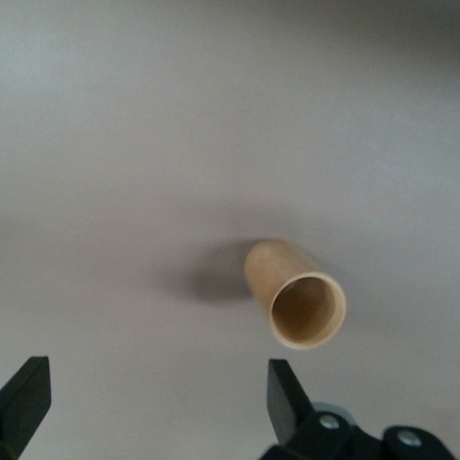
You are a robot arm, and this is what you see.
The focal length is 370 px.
Can you tell how far the tan-brown cup is from the camera? Roughly is fine. Reply in plain English.

39 centimeters from the camera.

The tan-brown cup, relative to the gripper: left side or right side? Reply in plain English.

It's right for the tan-brown cup.

